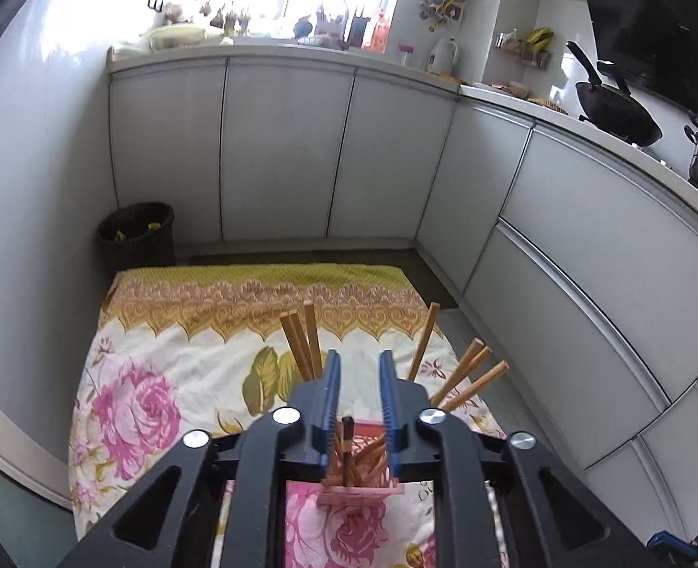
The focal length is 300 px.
Compute the norm of the vector from the spot at (436, 455) to the spot at (344, 58). Measure in m. Answer in JSON.
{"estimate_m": 0.987}
If you stretched a string from the spot at (565, 175) straight to the spot at (607, 306), how long would it be (m)? Answer in JSON.
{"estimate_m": 0.341}
Depth estimate for the spot at (350, 355), please. Measure in m. Answer in JSON.
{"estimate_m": 0.446}
I need the actual distance from the spot at (331, 196) to the spot at (194, 174), not the on-screen one. Measure in m. Answer in JSON.
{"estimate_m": 0.494}
If you measured from the camera, how much farther would the spot at (344, 58) be than the spot at (565, 175) (m)? Answer in JSON.
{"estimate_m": 0.157}
Which sits closer to the camera, the spot at (331, 196) or the spot at (607, 306), in this frame? Answer in JSON.
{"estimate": "spot at (607, 306)"}
